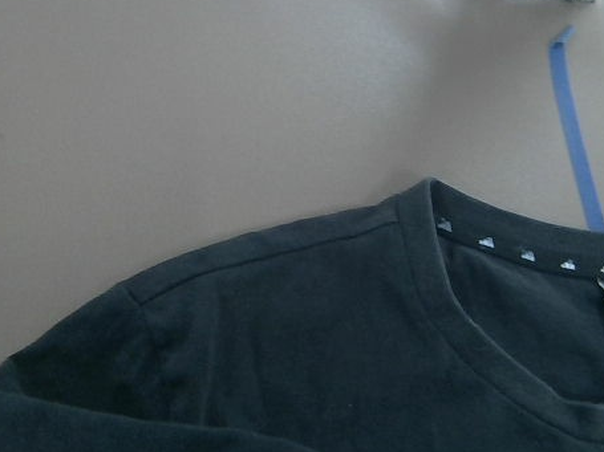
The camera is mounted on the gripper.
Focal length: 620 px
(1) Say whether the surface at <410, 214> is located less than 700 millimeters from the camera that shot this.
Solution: yes
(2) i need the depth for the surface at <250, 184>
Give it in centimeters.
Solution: 28.2 centimeters
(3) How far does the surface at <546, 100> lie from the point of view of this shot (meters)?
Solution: 0.323 meters
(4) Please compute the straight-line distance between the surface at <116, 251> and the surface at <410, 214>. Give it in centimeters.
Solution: 12.8 centimeters
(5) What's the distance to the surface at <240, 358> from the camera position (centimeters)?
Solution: 24.9 centimeters
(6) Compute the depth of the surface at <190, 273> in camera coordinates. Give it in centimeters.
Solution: 25.4 centimeters
